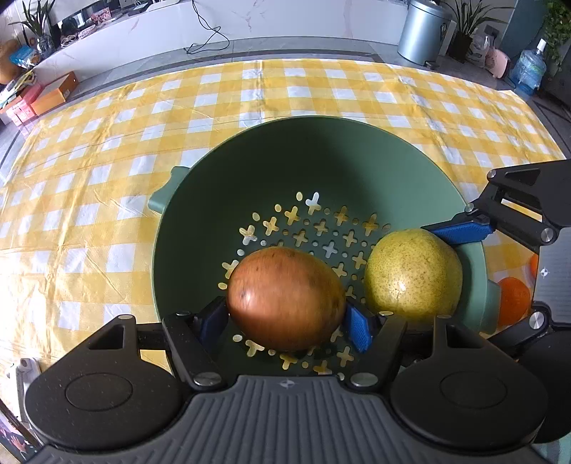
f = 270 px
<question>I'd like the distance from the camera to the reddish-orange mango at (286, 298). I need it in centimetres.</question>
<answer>12.2 cm</answer>
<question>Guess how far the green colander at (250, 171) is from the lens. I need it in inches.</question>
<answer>7.4 in</answer>
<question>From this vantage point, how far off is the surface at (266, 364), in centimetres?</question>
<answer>17.3 cm</answer>
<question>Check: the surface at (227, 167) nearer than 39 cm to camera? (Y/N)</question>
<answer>Y</answer>
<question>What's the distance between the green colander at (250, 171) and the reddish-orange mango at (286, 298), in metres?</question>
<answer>0.104 m</answer>
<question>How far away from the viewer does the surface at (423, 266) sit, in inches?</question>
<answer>5.0 in</answer>
